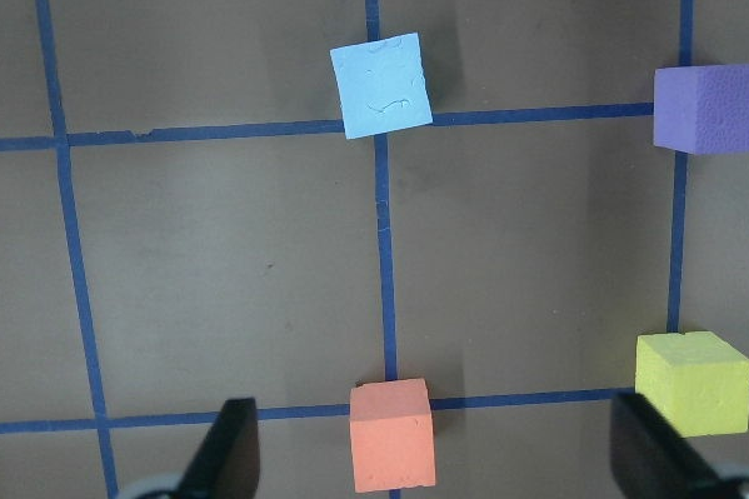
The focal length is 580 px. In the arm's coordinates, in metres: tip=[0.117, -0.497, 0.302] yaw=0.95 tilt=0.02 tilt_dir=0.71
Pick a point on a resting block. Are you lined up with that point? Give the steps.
Resting block: pixel (692, 374)
Where the gripper would land: (395, 227)
Error right in the picture ≈ 0.217 m
Error up in the picture ≈ -0.108 m
Picture right, in the arm's axes = (cos(yaw), sin(yaw)) = (cos(0.95), sin(0.95)) = (0.582, 0.813)
Picture up, in the arm's axes = (-sin(yaw), cos(yaw)) = (-0.813, 0.582)
Move = error right × picture right + error up × picture up = 0.217 × (0.582, 0.813) + (-0.108) × (-0.813, 0.582) = (0.214, 0.114) m
New position = tip + move = (0.117, -0.497) + (0.214, 0.114) = (0.331, -0.383) m
Distance to move = √(0.214² + 0.114²) = 0.242 m
Lined up (within 0.02 m)? 0.242 ≥ 0.02, so no
